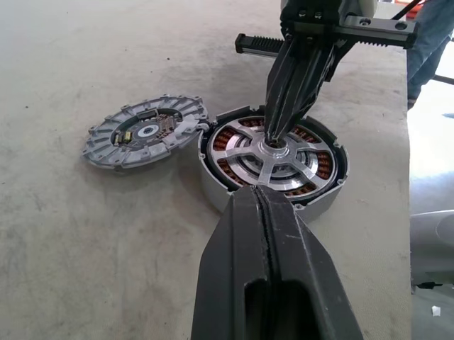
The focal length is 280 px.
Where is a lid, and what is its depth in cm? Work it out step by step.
Pixel: (140, 134)
Edges: (84, 149), (207, 115)
Apparent size = √((207 - 84)² + (149 - 115)²) = 128 px
True size ≈ 8.6 cm
Depth = focal length × true size / apparent size = 280 × 8.6 / 128 = 18.8 cm
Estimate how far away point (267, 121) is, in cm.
17.0
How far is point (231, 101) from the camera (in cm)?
24.9
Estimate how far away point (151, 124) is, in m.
0.20
